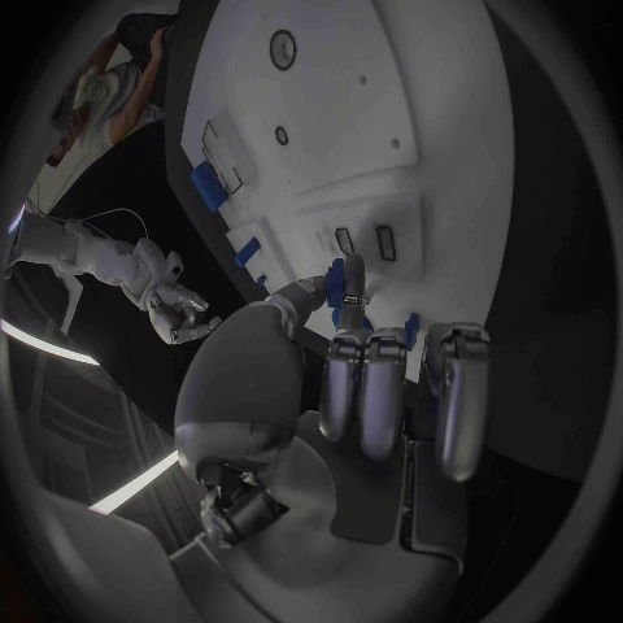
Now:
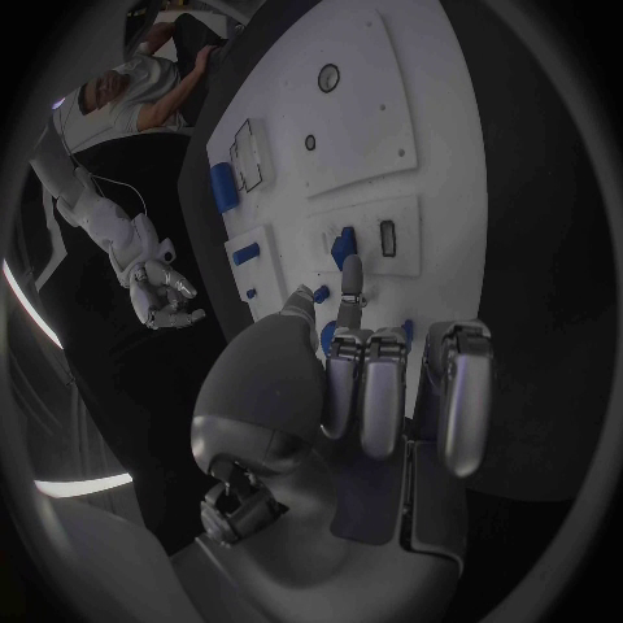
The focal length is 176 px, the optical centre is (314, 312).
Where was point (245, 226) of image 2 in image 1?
[241, 218]
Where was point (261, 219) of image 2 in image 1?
[254, 212]
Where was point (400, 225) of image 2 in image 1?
[400, 228]
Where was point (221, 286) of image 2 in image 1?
[233, 265]
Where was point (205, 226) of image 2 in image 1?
[205, 216]
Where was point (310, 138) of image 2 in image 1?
[280, 130]
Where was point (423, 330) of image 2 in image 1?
[430, 323]
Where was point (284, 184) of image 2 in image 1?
[267, 179]
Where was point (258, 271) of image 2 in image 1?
[264, 262]
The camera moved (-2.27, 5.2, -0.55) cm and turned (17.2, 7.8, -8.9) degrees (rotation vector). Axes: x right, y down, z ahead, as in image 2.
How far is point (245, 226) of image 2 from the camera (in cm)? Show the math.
In image 1: (241, 218)
Lens distortion: too large to triangulate
Depth by eye ≈ 26.1 cm
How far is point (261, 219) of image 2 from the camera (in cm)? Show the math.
In image 1: (254, 212)
Lens distortion: too large to triangulate
Depth by eye ≈ 23.1 cm
